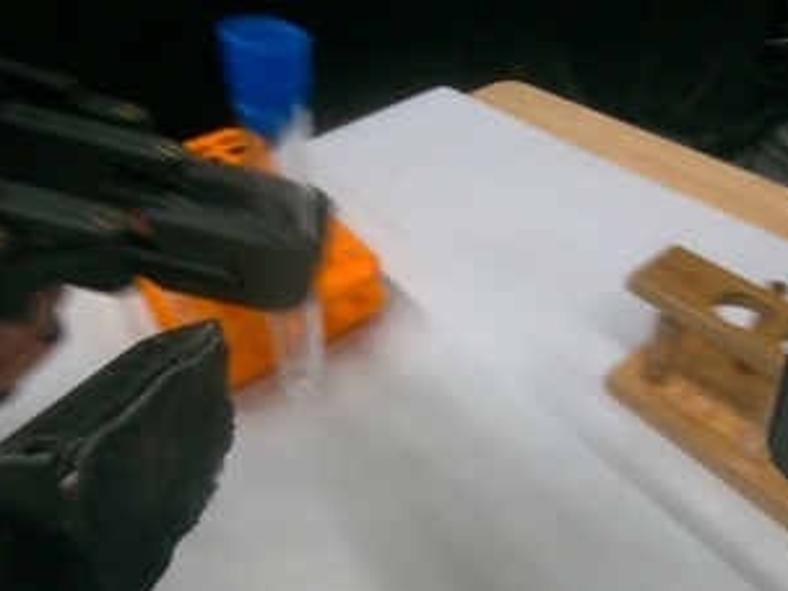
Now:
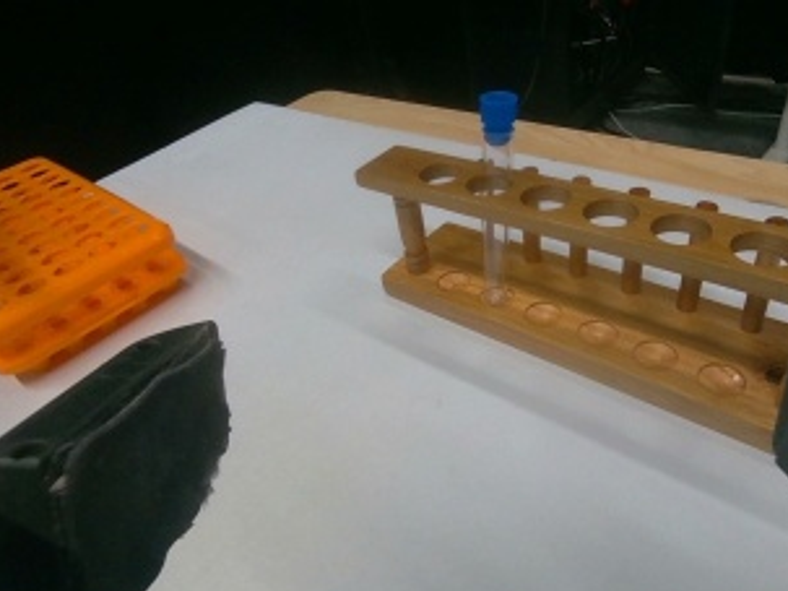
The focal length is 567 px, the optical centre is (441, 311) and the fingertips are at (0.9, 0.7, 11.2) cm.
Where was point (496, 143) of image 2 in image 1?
out of view
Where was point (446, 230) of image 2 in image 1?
[693, 338]
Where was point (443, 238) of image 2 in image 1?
[687, 345]
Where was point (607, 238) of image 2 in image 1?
out of view
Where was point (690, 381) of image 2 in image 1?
out of view
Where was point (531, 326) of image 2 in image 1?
out of view
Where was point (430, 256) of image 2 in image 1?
[671, 367]
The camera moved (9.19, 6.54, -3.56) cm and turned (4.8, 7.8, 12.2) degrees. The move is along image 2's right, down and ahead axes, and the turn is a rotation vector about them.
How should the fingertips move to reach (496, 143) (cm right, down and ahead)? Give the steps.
Match in image 1: out of view, so can't triangulate
Depth ≈ 25.0 cm
Right of the camera = (x - centre x) × depth / focal length = (496 - 441) × 25.0 / 567 = 2.4 cm
Down from the camera = (y - centre y) × depth / focal length = (143 - 311) × 25.0 / 567 = -7.4 cm
Offset = (right, down, depth) - fingertips = (2.4, -7.4, 25.0) - (0.9, 0.7, 11.2) = (1.5, -8.1, 13.8) cm
Is that point where the fingertips would close? no
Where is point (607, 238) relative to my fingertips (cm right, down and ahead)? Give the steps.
Match in image 1: out of view, so can't triangulate
Depth ≈ 22.5 cm
Right of the camera = (x - centre x) × depth / focal length = (607 - 441) × 22.5 / 567 = 6.6 cm
Down from the camera = (y - centre y) × depth / focal length = (238 - 311) × 22.5 / 567 = -2.9 cm
Offset = (right, down, depth) - fingertips = (6.6, -2.9, 22.5) - (0.9, 0.7, 11.2) = (5.7, -3.6, 11.3) cm
Is that point where the fingertips would close? no
